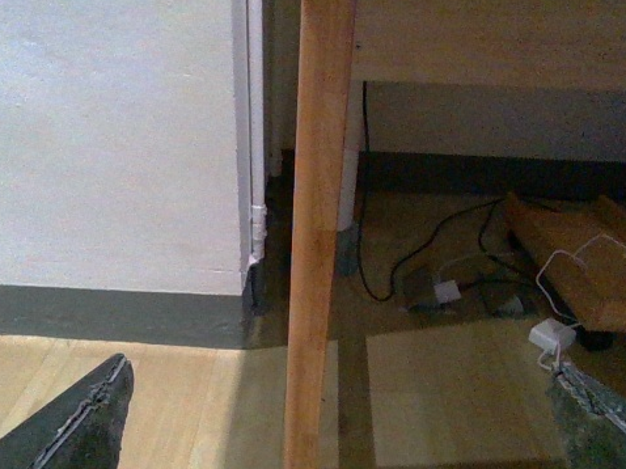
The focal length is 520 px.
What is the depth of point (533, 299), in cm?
103.8
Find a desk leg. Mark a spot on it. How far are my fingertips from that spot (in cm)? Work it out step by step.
Where the fingertips would meet: at (338, 378), depth ≈ 10.2 cm
Desk leg: at (313, 208), depth ≈ 42.4 cm
Ahead = object depth − fingertip depth = 42.4 − 10.2 = 32.2 cm
Right of the fingertips ≈ 0.8 cm
Down from the fingertips ≈ -6.9 cm
Distance = √(ahead² + right² + down²) = √(32.2² + 0.8² + (-6.9)²) = 32.9 cm
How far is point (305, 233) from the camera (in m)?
0.44
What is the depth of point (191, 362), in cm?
86.4
